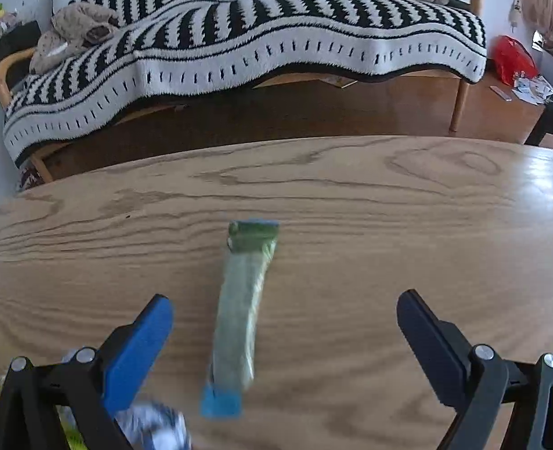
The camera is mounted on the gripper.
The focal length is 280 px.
- Checking: how far is the surface at (136, 374) from my camera right now?
- About 74 millimeters from the camera.
- I need to know if the black-and-white striped blanket at pixel (267, 41) is closer than 1000 millimeters to the camera. Return a boolean.
- true
- Length of the straight line joining the black-and-white striped blanket at pixel (267, 41) and the crumpled blue-white wrapper at pixel (158, 434)?
- They're about 710 millimeters apart.
